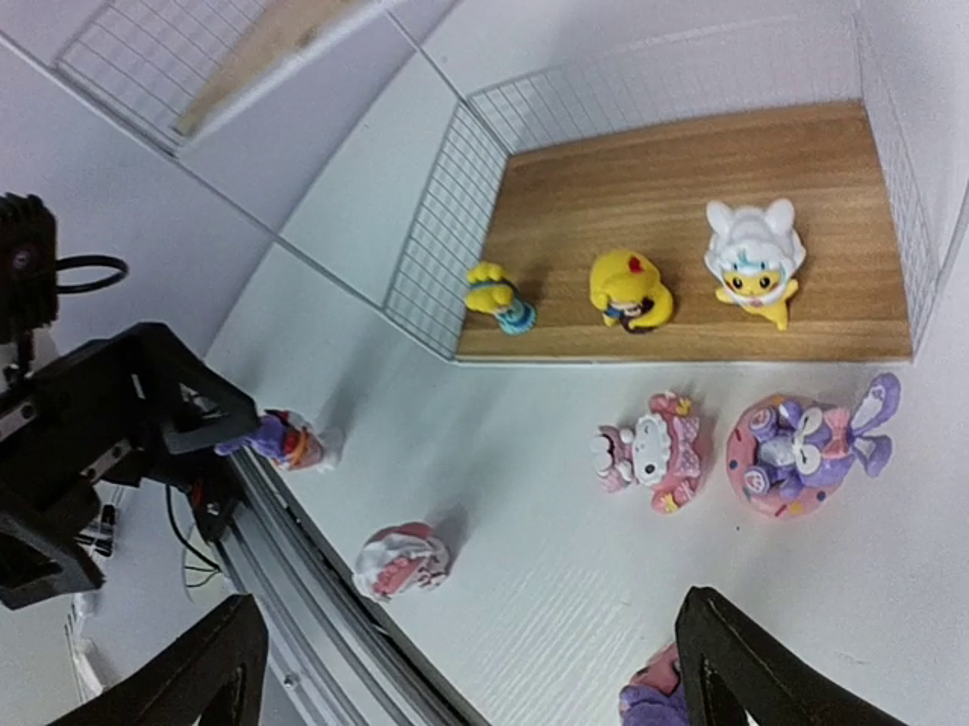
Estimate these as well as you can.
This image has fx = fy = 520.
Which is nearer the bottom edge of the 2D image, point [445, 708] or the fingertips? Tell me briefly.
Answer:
Point [445, 708] is closer to the bottom edge than the fingertips.
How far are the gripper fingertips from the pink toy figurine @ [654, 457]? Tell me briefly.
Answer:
About 168 millimeters from the pink toy figurine @ [654, 457].
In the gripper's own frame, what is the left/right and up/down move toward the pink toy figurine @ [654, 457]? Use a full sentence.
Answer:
It's 89 millimeters right and 57 millimeters down in the gripper's frame.
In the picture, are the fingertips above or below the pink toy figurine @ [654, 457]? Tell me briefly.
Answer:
In the picture, the fingertips are below the pink toy figurine @ [654, 457].
